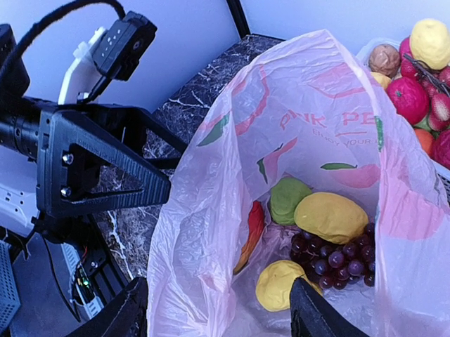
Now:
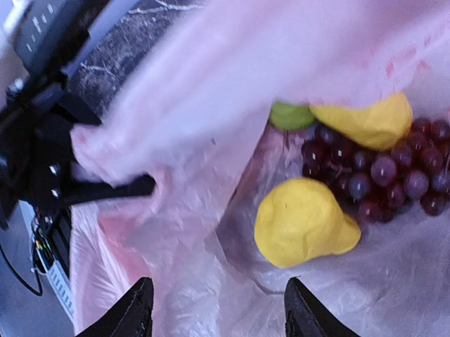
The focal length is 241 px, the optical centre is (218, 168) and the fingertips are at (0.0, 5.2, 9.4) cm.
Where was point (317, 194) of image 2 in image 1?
[294, 270]
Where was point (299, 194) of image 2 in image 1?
[283, 269]
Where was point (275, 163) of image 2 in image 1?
[273, 247]
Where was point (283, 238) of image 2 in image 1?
[272, 293]
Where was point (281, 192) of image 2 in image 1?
[273, 267]
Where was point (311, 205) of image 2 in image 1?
[289, 276]
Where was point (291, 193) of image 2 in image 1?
[278, 268]
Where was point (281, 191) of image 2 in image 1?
[273, 266]
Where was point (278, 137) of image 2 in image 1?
[277, 230]
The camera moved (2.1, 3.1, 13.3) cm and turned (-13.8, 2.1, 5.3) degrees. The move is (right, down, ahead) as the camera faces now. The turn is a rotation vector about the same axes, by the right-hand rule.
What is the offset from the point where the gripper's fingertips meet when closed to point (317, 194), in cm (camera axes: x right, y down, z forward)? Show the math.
In image 1: (294, 270)
Lens distortion: too large to triangulate
Depth by eye ≈ 15.4 cm
Right of the camera ≈ 6.8 cm
Down from the camera ≈ 1.7 cm
Offset = (right, down, depth) − fingertips = (6.8, 1.7, 15.4) − (0.0, 5.2, 9.4) = (6.8, -3.5, 6.0) cm
Between the fingers? no
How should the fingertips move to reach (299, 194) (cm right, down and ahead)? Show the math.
In image 1: (283, 269)
Lens distortion: too large to triangulate
Depth by eye ≈ 15.9 cm
Right of the camera ≈ 5.6 cm
Down from the camera ≈ 1.7 cm
Offset = (right, down, depth) − fingertips = (5.6, 1.7, 15.9) − (0.0, 5.2, 9.4) = (5.6, -3.5, 6.5) cm
Between the fingers? no
